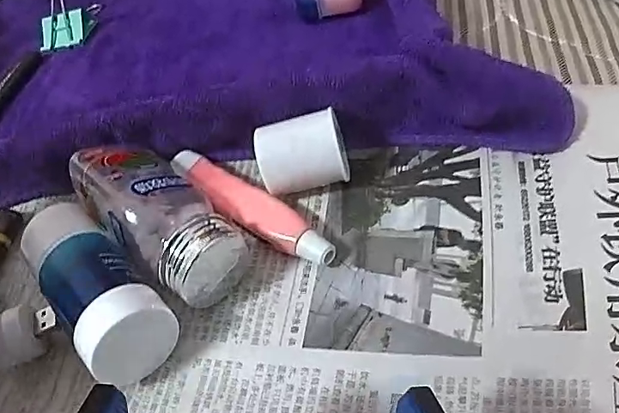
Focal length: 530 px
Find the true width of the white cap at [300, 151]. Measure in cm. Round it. 3
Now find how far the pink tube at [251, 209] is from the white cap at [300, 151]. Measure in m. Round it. 0.03
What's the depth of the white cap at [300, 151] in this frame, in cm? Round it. 19
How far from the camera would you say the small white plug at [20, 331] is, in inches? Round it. 8
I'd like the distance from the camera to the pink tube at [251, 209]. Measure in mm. 198
